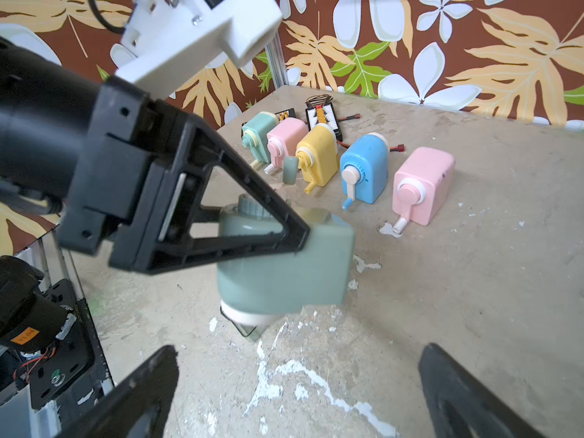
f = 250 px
Q1. Looking at this photo, what's the depth of the spot at pixel 437,377, in metres? Number only.
A1. 0.084

Q2. Next: the spot at pixel 292,411 or the spot at pixel 8,419, which is closer to the camera?
A2. spot at pixel 292,411

Q3. How distant is the spot at pixel 463,45 from the spot at pixel 292,411, in metres? Number only.
A3. 0.628

Q4. From where the camera stands, is the spot at pixel 137,269 or the spot at pixel 530,288 closer?
A4. spot at pixel 137,269

Q5. How far into the scene is the spot at pixel 414,236, counting from the camera, in metres? Number only.
A5. 0.341

Q6. Roughly how far is the spot at pixel 530,288 from the spot at pixel 8,419 in the actual scene, in metres? Number only.
A6. 0.630

